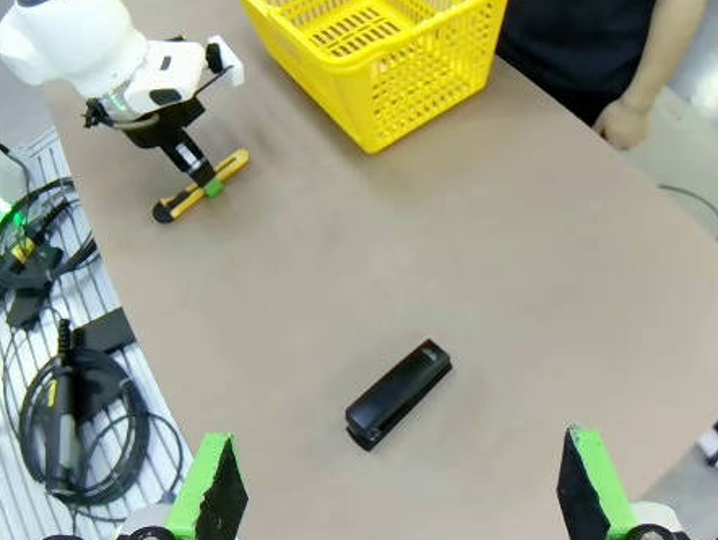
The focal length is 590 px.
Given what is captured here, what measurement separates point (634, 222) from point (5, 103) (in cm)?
280.8

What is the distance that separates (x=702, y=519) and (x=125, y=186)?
4.619ft

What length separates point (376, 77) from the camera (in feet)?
1.919

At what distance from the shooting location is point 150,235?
2.369ft

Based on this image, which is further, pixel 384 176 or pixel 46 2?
pixel 384 176

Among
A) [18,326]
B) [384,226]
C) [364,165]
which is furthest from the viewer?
[18,326]

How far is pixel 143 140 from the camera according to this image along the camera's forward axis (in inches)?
24.63

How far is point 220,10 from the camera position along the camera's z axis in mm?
941

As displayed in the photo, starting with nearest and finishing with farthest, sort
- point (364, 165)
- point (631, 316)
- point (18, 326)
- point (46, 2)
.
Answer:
point (46, 2) → point (631, 316) → point (364, 165) → point (18, 326)

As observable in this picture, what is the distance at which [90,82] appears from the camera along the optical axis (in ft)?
1.744

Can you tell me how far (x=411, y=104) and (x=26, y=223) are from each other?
28.67 inches

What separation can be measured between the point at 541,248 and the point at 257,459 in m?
0.372

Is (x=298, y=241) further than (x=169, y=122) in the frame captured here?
Yes

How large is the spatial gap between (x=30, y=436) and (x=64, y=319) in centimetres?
18.5

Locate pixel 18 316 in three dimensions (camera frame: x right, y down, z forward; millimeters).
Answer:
(-564, 77, 867)

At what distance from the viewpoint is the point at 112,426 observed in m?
0.759

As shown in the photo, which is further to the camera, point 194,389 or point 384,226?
point 384,226

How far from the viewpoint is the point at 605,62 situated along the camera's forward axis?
833mm

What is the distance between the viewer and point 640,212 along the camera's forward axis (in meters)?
0.621

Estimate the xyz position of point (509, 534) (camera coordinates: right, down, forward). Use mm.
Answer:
(134, 241, 489)

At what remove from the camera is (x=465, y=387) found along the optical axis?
564 millimetres

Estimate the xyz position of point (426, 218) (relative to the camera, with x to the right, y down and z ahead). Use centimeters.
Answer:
(7.6, -5.8, 66.4)

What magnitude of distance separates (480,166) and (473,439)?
12.69 inches
